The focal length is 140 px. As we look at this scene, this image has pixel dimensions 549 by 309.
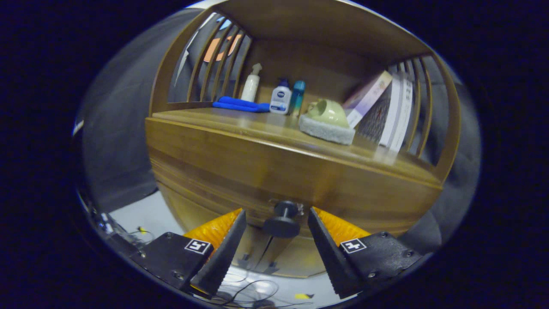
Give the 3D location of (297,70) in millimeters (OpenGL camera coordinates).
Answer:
(67, 339, -383)

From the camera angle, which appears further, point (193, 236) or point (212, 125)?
point (212, 125)

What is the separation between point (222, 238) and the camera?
0.267 feet

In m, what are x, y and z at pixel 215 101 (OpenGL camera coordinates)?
(-0.180, 0.180, -0.339)

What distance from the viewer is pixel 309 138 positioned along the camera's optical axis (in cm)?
14.3

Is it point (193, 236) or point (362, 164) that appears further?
point (362, 164)

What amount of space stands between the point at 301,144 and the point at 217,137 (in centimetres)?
8.1

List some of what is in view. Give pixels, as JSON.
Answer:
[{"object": "knob", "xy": [283, 219]}]

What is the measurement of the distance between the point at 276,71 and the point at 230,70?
16.2 centimetres

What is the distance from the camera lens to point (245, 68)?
40.7cm

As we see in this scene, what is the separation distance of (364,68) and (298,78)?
0.266 meters

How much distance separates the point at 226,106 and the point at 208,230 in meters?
0.331

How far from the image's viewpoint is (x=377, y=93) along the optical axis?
0.226 metres

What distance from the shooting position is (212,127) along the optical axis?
13.0 cm

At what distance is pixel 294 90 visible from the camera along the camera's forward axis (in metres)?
0.391

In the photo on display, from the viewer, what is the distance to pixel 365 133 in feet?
1.157

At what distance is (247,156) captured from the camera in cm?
12.9

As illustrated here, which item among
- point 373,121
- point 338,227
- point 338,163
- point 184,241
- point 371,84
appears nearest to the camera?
point 184,241
